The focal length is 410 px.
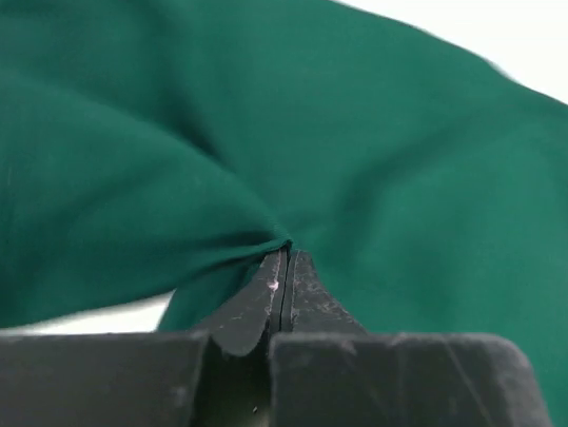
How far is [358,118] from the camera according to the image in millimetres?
247

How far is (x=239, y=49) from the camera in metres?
0.235

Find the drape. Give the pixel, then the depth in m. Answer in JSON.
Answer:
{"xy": [389, 142], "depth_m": 0.249}

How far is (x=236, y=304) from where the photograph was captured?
0.308 ft

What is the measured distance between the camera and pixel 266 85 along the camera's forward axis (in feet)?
0.778

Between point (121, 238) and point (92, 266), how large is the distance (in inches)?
0.85

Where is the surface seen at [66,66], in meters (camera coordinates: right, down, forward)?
(-0.114, -0.077, 0.221)

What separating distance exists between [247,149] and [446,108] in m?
0.133

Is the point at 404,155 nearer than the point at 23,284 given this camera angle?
No

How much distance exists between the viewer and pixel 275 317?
0.086 metres

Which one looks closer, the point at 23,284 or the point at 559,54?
the point at 23,284

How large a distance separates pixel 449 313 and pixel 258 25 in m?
0.205

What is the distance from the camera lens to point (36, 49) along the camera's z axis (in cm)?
21.8

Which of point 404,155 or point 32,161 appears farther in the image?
point 404,155

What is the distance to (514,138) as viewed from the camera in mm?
269

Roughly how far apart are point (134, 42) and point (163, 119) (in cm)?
4.4

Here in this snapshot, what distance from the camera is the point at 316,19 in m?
0.249

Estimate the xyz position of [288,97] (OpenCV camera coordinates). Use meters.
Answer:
(0.003, -0.067, 0.239)
